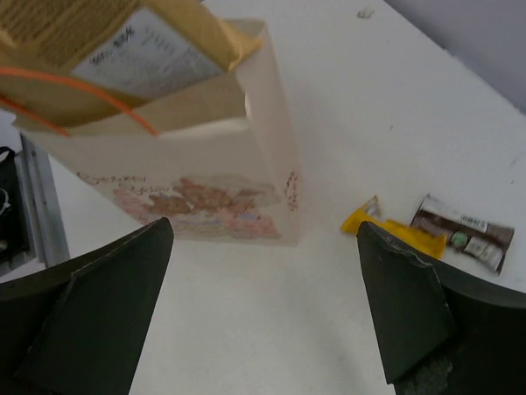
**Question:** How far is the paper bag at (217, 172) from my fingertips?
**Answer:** approx. 17 centimeters

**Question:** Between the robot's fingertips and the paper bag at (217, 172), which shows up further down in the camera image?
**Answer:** the robot's fingertips

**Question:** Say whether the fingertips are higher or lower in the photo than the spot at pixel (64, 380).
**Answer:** higher

